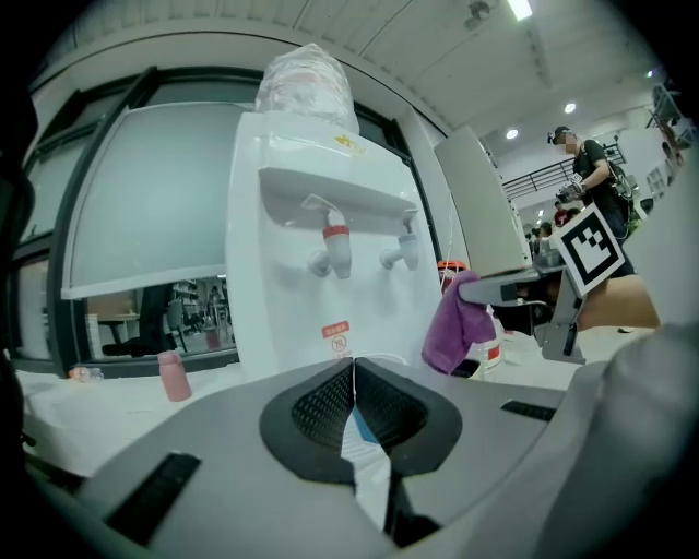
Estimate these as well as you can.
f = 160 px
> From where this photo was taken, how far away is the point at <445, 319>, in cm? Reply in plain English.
Measured from the camera, the point at <445, 319> is 21.2 centimetres away.
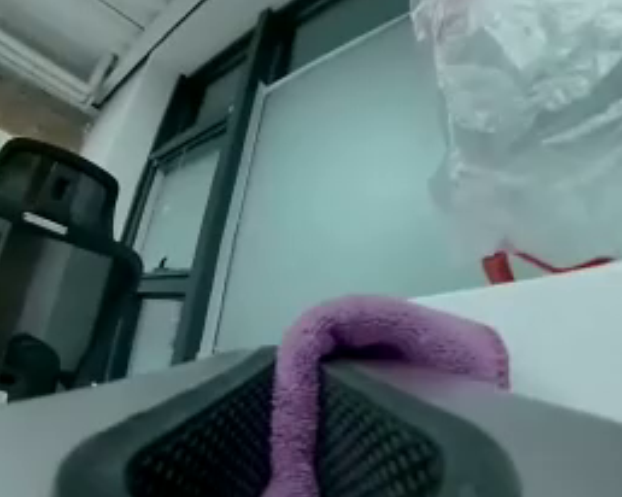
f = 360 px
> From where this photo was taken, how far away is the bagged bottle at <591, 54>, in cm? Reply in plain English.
Measured from the camera, the bagged bottle at <591, 54> is 13.5 centimetres away.
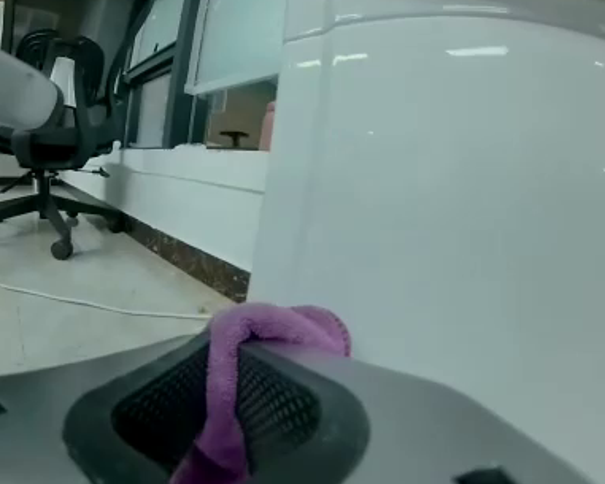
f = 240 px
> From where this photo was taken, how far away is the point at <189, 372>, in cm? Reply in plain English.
Measured from the camera, the point at <189, 372> is 8.0 centimetres away.
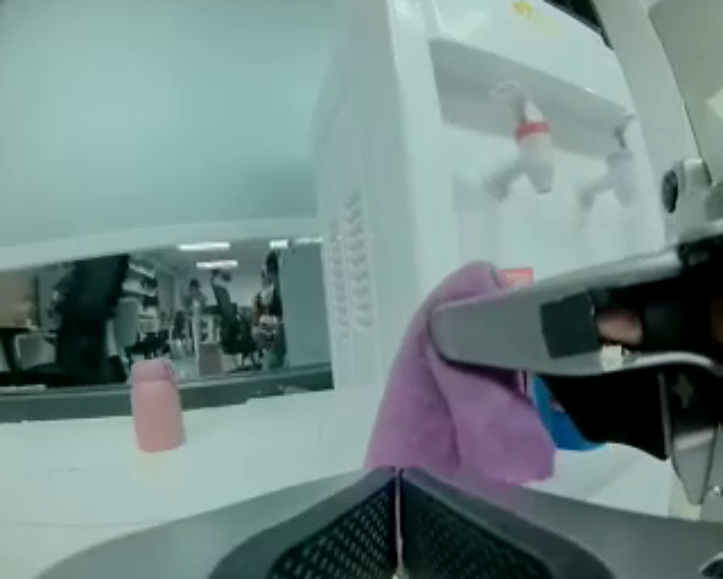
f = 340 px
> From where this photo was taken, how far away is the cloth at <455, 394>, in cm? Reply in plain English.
Measured from the camera, the cloth at <455, 394> is 14.5 centimetres away.
